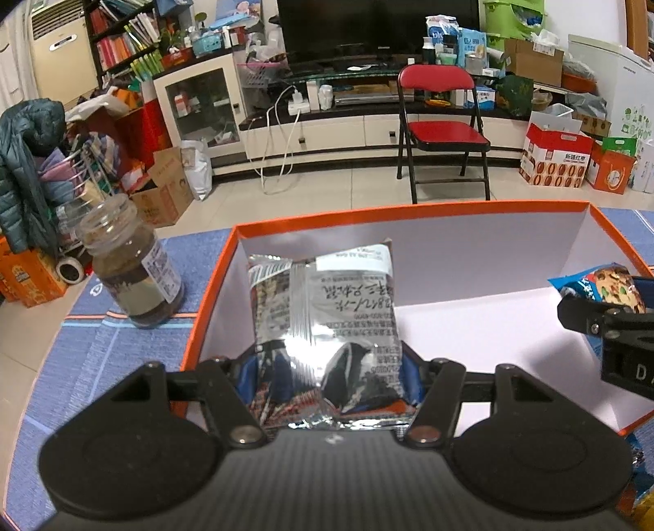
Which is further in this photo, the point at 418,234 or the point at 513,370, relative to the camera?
the point at 418,234

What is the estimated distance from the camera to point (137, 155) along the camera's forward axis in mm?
1302

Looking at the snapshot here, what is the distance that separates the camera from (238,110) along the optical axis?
1.31 meters

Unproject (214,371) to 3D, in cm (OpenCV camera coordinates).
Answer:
(-3.9, 3.2, 8.8)

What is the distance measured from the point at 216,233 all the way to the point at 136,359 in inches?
8.03

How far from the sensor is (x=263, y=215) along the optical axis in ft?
3.98

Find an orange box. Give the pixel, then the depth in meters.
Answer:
[409, 214], 0.200 meters

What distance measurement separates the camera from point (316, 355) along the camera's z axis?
11.7 cm

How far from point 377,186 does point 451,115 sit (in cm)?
48.5

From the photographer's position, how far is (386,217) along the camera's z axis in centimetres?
20.2

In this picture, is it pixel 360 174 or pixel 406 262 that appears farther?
pixel 360 174

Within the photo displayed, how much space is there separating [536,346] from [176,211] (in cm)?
144.7

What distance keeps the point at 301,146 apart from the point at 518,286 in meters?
1.27

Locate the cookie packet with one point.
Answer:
(601, 286)

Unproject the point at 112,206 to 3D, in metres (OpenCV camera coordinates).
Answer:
(-0.215, -0.063, 0.228)

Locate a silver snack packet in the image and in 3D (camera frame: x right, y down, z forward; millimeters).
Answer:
[322, 306], at (-6, 15, 132)

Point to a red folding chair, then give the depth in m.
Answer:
[441, 126], 1.029 m

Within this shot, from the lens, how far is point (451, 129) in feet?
3.30

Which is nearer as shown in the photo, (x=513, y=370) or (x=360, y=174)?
(x=513, y=370)

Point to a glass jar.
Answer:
[131, 273]

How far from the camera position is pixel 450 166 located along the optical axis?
1.32 meters

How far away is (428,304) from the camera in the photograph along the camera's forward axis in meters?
0.26
